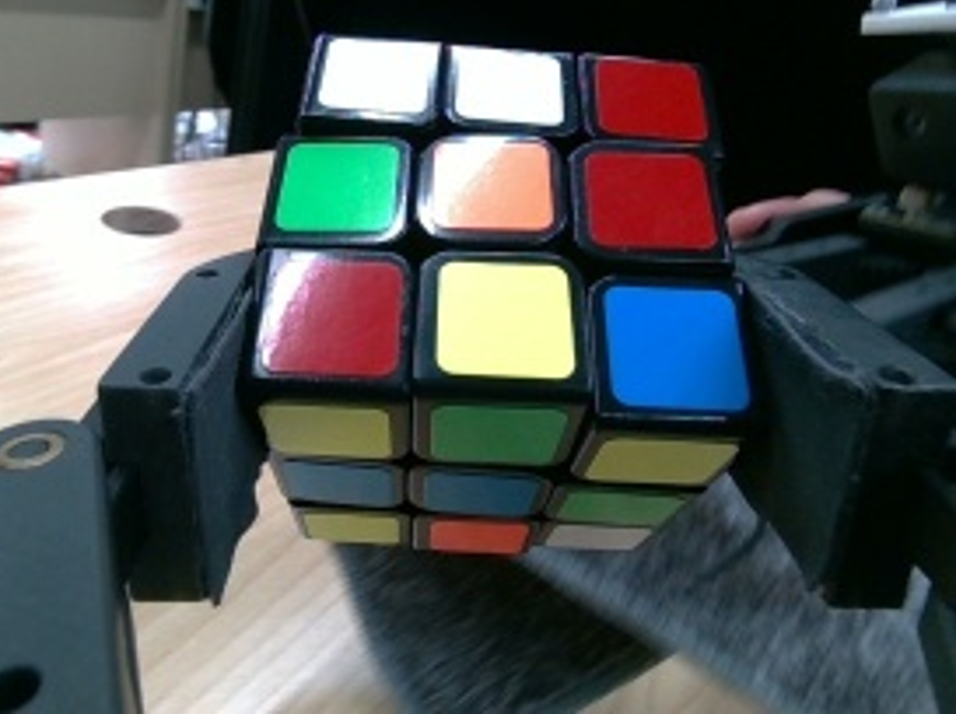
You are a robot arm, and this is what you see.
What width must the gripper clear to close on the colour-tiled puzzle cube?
Around 5.8 centimeters

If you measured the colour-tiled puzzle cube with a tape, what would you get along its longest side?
Around 8.2 centimeters

